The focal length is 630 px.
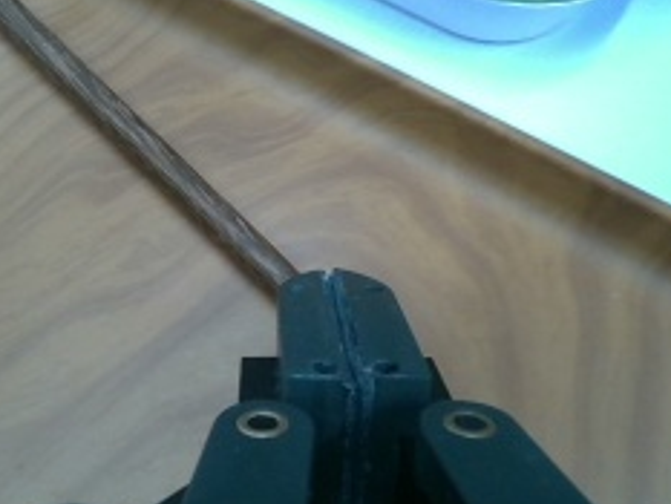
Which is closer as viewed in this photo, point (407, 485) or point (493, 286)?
point (407, 485)

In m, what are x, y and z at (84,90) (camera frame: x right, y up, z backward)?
(-0.053, 0.034, -0.129)

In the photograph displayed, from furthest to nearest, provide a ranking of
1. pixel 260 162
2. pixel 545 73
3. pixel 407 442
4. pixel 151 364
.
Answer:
pixel 545 73 → pixel 260 162 → pixel 151 364 → pixel 407 442

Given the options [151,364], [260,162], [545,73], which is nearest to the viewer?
[151,364]

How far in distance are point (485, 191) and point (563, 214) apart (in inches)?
0.61

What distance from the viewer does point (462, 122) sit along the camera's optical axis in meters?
0.127

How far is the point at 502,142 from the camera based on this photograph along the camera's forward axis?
126 millimetres

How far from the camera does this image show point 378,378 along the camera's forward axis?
0.076 metres

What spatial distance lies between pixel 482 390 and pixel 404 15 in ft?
0.296

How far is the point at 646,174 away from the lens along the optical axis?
0.141 metres

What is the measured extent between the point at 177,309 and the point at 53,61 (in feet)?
0.206

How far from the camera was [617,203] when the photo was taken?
124mm

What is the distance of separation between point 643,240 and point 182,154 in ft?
0.300

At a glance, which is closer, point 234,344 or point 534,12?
point 234,344

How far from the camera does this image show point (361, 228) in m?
0.125

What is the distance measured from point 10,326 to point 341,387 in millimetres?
68

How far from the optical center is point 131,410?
0.104 meters

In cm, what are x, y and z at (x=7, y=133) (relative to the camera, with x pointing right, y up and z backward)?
(-6.9, 2.5, -12.5)

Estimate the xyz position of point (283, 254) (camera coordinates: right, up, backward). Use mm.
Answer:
(-10, -1, -120)

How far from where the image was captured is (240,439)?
0.217 feet

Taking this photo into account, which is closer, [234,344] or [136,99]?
[234,344]

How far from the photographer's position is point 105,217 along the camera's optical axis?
0.119 m

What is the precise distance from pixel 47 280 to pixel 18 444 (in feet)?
0.100
